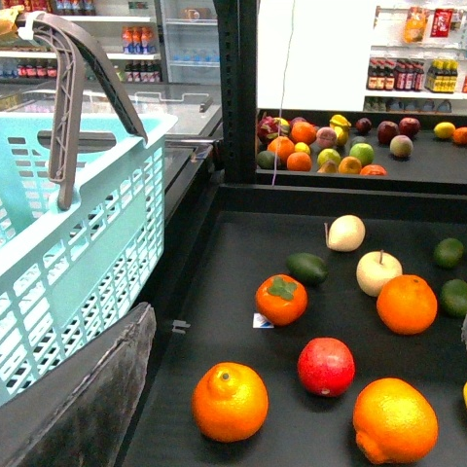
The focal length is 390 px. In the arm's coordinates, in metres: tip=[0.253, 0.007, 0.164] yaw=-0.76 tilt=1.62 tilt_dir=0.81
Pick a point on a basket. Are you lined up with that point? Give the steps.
Basket: pixel (81, 253)
Where the gripper would land if it went straight down: below the picture
Offset right in the picture ≈ -0.175 m
Offset up in the picture ≈ 0.216 m
Picture right, in the arm's axes = (cos(yaw), sin(yaw)) = (cos(-0.76), sin(-0.76)) = (0.725, -0.689)
Picture up, in the arm's axes = (-sin(yaw), cos(yaw)) = (0.689, 0.725)
Move = offset right · picture right + offset up · picture up = -0.175 · (0.725, -0.689) + 0.216 · (0.689, 0.725) = (0.022, 0.277) m
New position = tip + move = (0.253, 0.007) + (0.022, 0.277) = (0.275, 0.284) m
Distance to move = √(0.022² + 0.277²) = 0.278 m
Lined up (within 0.02 m)? 0.278 ≥ 0.02, so no
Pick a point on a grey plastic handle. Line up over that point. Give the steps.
Grey plastic handle: pixel (65, 108)
Where the gripper would land if it went straight down: below the picture
Offset right in the picture ≈ -0.160 m
Offset up in the picture ≈ 0.211 m
Picture right, in the arm's axes = (cos(yaw), sin(yaw)) = (cos(-0.76), sin(-0.76)) = (0.725, -0.689)
Picture up, in the arm's axes = (-sin(yaw), cos(yaw)) = (0.689, 0.725)
Move = offset right · picture right + offset up · picture up = -0.160 · (0.725, -0.689) + 0.211 · (0.689, 0.725) = (0.029, 0.263) m
New position = tip + move = (0.253, 0.007) + (0.029, 0.263) = (0.282, 0.270) m
Distance to move = √(0.029² + 0.263²) = 0.265 m
Lined up before moving (within 0.02 m)? 0.265 ≥ 0.02, so no
